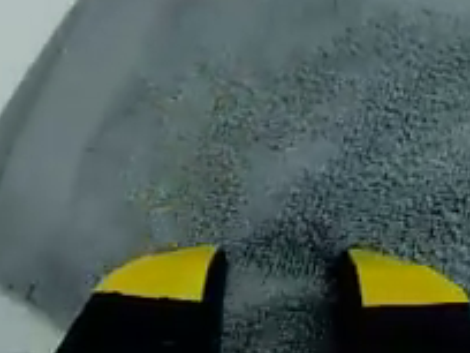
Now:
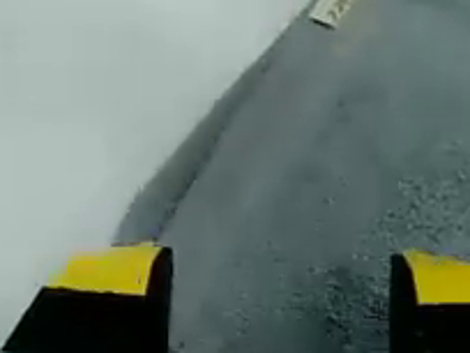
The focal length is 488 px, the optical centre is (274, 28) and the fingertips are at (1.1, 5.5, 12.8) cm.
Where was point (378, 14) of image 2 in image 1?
out of view
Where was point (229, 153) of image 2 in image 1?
[67, 76]
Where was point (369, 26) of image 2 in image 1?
out of view
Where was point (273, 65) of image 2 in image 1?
out of view
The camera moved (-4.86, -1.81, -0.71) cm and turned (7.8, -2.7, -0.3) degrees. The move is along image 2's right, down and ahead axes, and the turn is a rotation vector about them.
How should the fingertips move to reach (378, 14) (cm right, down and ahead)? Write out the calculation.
In image 1: out of view, so can't triangulate
Depth ≈ 20.2 cm
Right of the camera = (x - centre x) · depth / focal length = (378 - 274) · 20.2 / 488 = 4.3 cm
Down from the camera = (y - centre y) · depth / focal length = (14 - 28) · 20.2 / 488 = -0.6 cm
From the fingertips = (right, down, depth) - fingertips = (4.3, -0.6, 20.2) - (1.1, 5.5, 12.8) = (3.2, -6.1, 7.4) cm
Would closing now pinch that exact spot? no
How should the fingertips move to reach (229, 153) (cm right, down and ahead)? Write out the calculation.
In image 1: (67, 76)
Lens distortion: too large to triangulate
Depth ≈ 17.2 cm
Right of the camera = (x - centre x) · depth / focal length = (229 - 274) · 17.2 / 488 = -1.6 cm
Down from the camera = (y - centre y) · depth / focal length = (153 - 28) · 17.2 / 488 = 4.4 cm
From the fingertips = (right, down, depth) - fingertips = (-1.6, 4.4, 17.2) - (1.1, 5.5, 12.8) = (-2.7, -1.1, 4.4) cm
Would closing now pinch that exact spot? no
